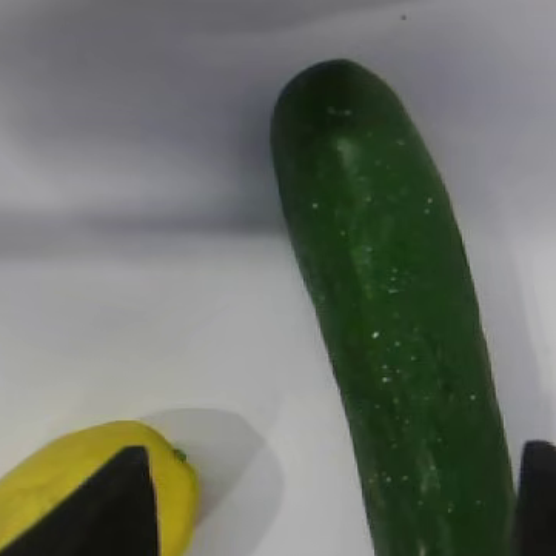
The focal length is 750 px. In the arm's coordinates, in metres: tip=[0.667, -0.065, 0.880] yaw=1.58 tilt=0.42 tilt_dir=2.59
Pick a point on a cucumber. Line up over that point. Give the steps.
Cucumber: at (365, 204)
Spot straight below the gripper: (245, 401)
Gap right in the picture: about 0.023 m
Gap up in the picture: about 0.053 m
Picture right, in the arm's axes = (cos(yaw), sin(yaw)) = (cos(1.58), sin(1.58)) = (-0.009, 1.000)
Picture up, in the arm's axes = (-sin(yaw), cos(yaw)) = (-1.000, -0.009)
Move = gap right * picture right + gap up * picture up = 0.023 * (-0.009, 1.000) + 0.053 * (-1.000, -0.009) = (-0.053, 0.023) m
New position = tip + move = (0.667, -0.065) + (-0.053, 0.023) = (0.614, -0.042) m
Length of the move = sqrt((-0.053)^2 + 0.023^2) = 0.058 m
Already lined up (within 0.02 m)? 0.058 >= 0.02, so no
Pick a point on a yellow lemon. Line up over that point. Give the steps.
Yellow lemon: at (51, 473)
Spot straight below the gripper: (245, 401)
Gap right in the picture: about -0.049 m
Gap up in the picture: about -0.009 m
Picture right, in the arm's axes = (cos(yaw), sin(yaw)) = (cos(1.58), sin(1.58)) = (-0.009, 1.000)
Picture up, in the arm's axes = (-sin(yaw), cos(yaw)) = (-1.000, -0.009)
Move = gap right * picture right + gap up * picture up = -0.049 * (-0.009, 1.000) + (-0.009) * (-1.000, -0.009) = (0.009, -0.049) m
New position = tip + move = (0.667, -0.065) + (0.009, -0.049) = (0.676, -0.114) m
Length of the move = sqrt(0.009^2 + (-0.049)^2) = 0.050 m
Already lined up (within 0.02 m)? 0.050 >= 0.02, so no
